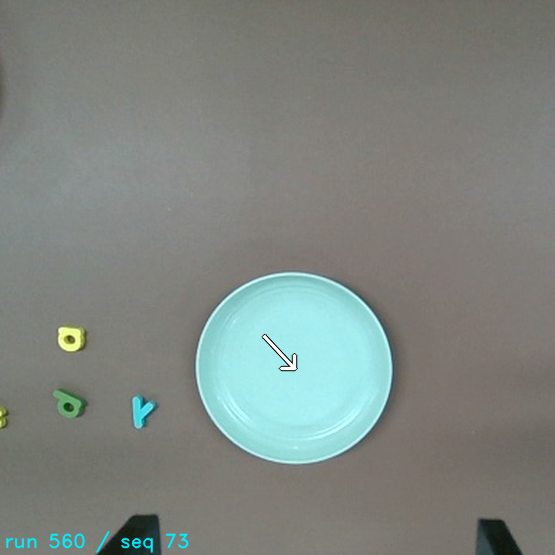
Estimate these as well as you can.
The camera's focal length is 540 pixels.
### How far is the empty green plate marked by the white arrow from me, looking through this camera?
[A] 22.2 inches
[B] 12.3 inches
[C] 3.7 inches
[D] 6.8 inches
A

